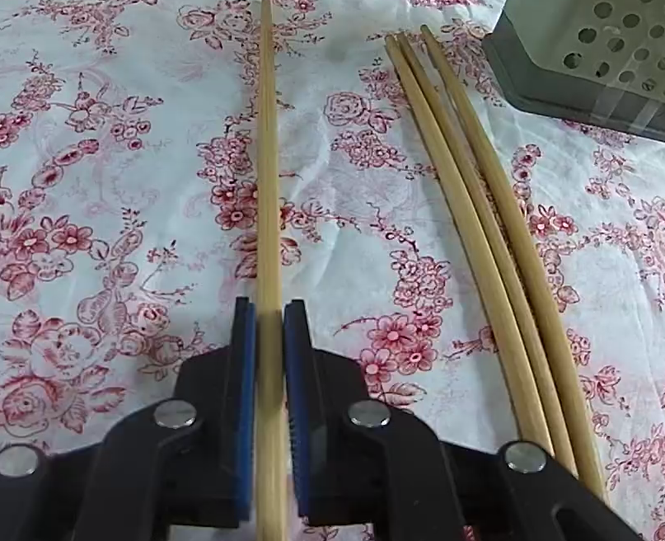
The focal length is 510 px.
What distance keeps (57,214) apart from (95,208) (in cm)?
1.2

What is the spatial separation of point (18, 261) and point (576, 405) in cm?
16.2

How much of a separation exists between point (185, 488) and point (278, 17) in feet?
0.647

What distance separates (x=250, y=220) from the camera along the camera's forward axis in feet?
0.475

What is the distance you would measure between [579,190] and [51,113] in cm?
20.3

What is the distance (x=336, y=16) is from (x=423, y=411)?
17.4 cm

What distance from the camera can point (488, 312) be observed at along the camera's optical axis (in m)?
0.147

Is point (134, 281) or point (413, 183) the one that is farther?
point (413, 183)

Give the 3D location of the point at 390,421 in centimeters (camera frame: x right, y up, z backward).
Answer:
(1.0, -2.4, -7.9)

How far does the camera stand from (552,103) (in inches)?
8.20

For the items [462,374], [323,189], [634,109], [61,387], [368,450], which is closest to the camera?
[368,450]

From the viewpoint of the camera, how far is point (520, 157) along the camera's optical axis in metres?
0.189

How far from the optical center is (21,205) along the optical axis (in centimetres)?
12.8

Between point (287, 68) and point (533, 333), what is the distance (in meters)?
0.131

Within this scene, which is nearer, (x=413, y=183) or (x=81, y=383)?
(x=81, y=383)

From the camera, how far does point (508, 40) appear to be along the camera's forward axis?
8.23 inches

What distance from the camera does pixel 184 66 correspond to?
6.80 inches

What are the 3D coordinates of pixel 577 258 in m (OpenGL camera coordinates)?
(0.089, 0.002, -0.168)

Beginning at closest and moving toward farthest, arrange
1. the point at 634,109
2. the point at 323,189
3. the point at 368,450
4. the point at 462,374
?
the point at 368,450
the point at 462,374
the point at 323,189
the point at 634,109

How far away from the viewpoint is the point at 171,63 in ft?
0.564

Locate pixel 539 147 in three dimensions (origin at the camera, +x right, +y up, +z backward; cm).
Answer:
(8.8, 4.8, -19.5)

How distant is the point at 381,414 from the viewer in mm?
80

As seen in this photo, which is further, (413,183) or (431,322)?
(413,183)
